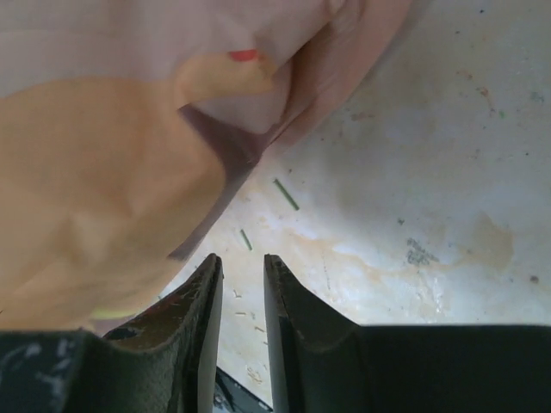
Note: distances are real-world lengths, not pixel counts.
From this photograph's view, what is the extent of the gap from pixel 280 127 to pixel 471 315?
0.095 meters

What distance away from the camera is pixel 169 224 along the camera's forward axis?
104mm

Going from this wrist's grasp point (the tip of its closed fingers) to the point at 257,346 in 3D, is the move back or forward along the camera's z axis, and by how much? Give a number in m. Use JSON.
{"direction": "forward", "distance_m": 0.164}

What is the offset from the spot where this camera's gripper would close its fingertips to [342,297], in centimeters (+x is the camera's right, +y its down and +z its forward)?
(4.5, 2.3, 3.6)

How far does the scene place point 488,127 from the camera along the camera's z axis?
9.7 centimetres

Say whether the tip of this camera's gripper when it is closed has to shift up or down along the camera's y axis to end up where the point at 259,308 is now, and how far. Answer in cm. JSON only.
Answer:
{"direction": "down", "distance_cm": 5.1}

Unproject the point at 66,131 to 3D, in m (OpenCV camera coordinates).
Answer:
(-0.050, -0.018, 0.086)

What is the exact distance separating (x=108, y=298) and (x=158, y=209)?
0.046 metres

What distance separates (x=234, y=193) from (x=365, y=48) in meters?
0.056

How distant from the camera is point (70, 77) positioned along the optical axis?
0.086 meters

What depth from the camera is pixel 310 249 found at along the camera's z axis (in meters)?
0.182

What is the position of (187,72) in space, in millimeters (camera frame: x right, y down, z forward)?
(-23, -35, 96)

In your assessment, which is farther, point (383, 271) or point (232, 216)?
point (232, 216)

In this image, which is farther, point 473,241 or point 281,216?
point 281,216

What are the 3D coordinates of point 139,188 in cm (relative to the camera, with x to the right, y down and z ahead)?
(-3.5, -0.5, 9.4)

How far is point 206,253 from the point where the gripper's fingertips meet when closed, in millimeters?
134

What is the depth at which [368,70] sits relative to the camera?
0.363 ft

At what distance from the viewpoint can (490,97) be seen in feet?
0.306

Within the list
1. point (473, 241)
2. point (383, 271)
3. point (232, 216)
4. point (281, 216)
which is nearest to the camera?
point (473, 241)

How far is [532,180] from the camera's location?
0.319 ft

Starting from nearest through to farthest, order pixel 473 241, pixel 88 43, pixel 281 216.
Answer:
pixel 88 43 < pixel 473 241 < pixel 281 216

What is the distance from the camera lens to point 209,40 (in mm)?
95

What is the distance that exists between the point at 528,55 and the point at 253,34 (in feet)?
0.205

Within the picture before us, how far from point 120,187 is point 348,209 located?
0.089m

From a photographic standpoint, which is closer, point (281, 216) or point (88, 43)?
point (88, 43)

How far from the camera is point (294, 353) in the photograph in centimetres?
6.8

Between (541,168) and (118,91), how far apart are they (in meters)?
0.107
